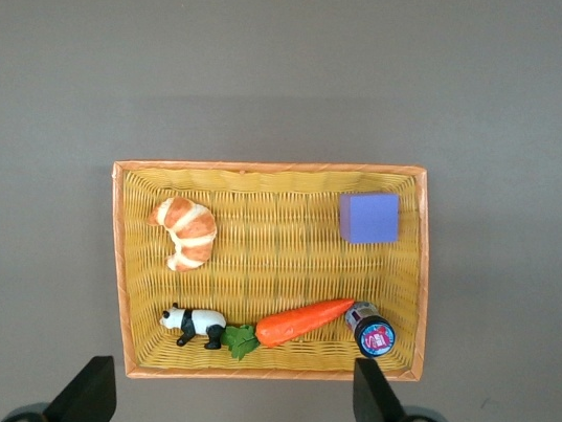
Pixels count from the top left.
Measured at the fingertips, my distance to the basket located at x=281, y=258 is 0.412 m.
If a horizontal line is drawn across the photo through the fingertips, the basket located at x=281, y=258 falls above it.
